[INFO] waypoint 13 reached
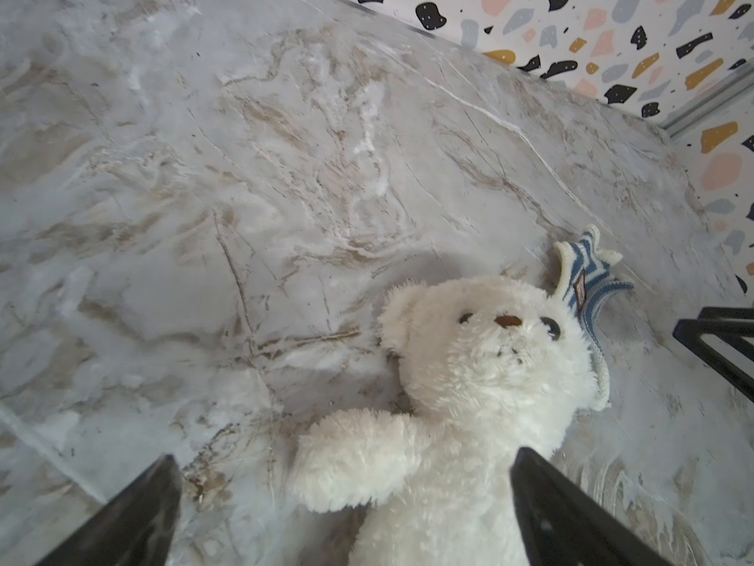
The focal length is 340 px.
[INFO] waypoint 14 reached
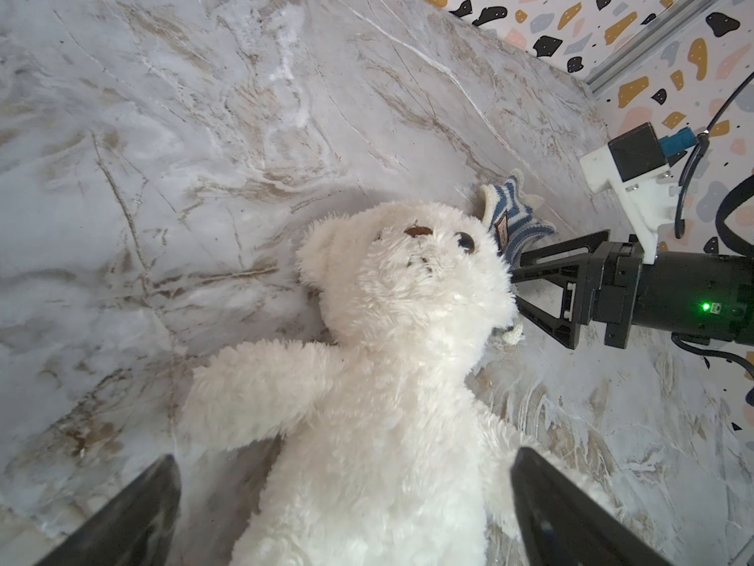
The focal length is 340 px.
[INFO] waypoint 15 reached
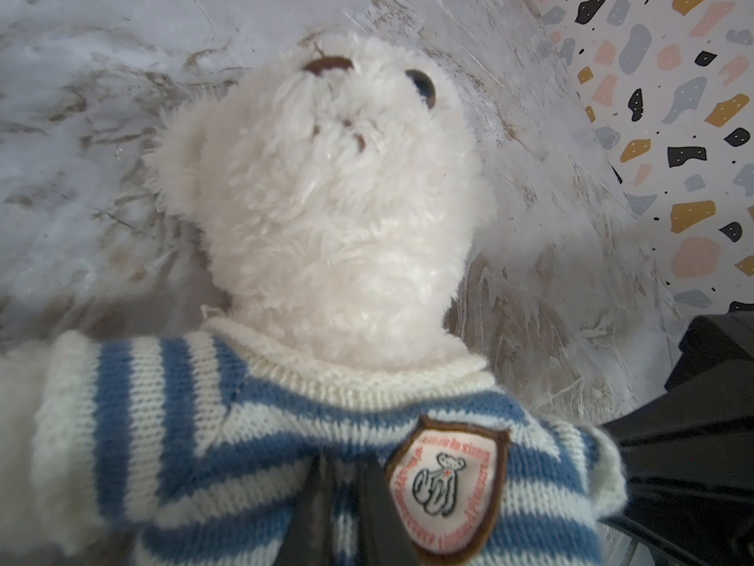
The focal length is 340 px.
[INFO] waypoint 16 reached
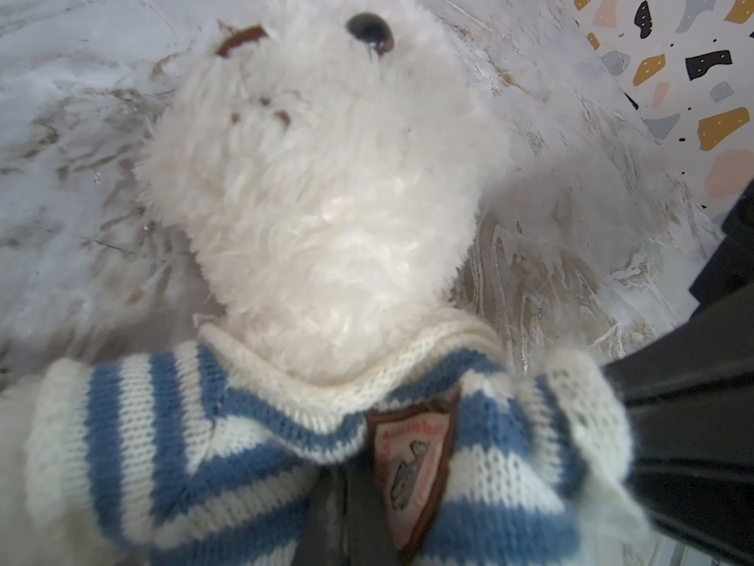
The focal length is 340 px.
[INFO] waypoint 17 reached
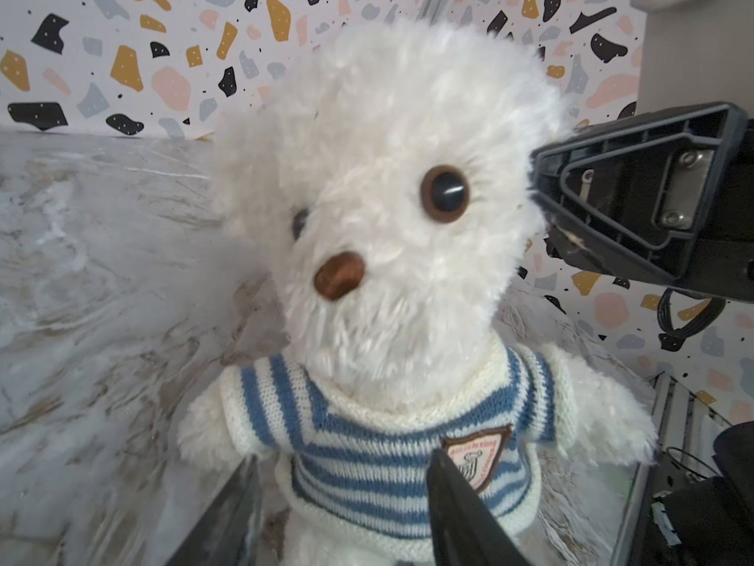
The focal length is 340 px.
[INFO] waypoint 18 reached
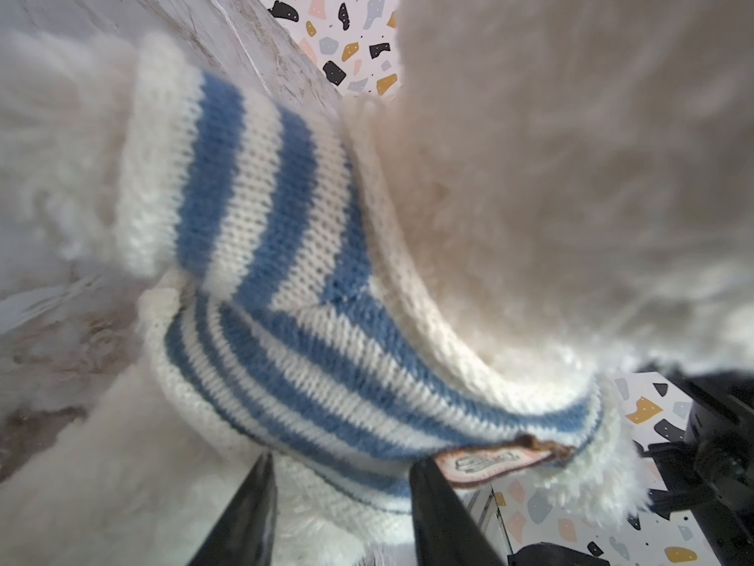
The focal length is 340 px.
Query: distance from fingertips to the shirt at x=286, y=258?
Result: ~2.5 inches.
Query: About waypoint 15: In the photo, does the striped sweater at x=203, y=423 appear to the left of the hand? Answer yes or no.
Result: Yes.
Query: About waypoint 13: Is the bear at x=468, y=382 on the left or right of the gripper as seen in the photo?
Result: Right.
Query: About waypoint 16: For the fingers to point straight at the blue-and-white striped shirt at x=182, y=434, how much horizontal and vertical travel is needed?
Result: Left: 1.5 inches, then up: 0.8 inches.
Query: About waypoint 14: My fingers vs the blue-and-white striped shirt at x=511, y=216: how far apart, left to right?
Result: Right: 7.7 inches.
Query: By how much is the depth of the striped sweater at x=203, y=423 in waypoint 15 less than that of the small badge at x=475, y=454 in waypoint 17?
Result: 2.7 inches.
